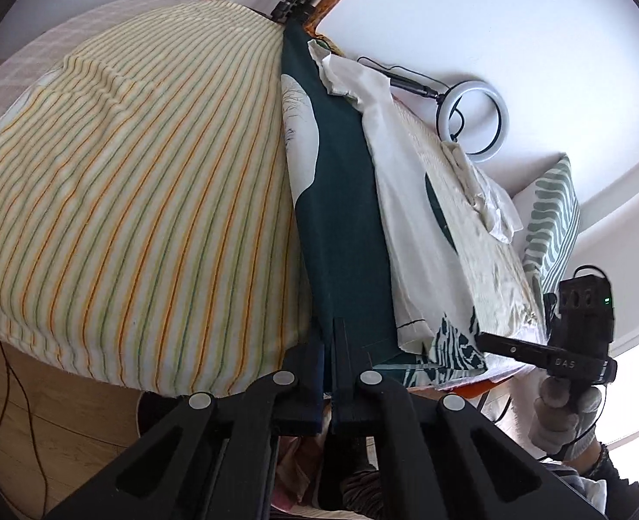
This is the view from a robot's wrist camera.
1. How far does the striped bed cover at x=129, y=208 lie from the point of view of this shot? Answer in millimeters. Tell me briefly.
Around 100 millimeters.
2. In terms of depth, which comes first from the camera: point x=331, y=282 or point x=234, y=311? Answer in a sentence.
The closer one is point x=234, y=311.
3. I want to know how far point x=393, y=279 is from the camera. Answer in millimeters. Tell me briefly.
178 millimeters or so.
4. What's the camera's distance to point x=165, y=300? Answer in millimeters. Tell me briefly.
Roughly 98 millimeters from the viewpoint.
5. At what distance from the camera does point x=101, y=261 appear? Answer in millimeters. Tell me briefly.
Roughly 84 millimeters from the viewpoint.
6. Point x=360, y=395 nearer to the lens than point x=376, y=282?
yes
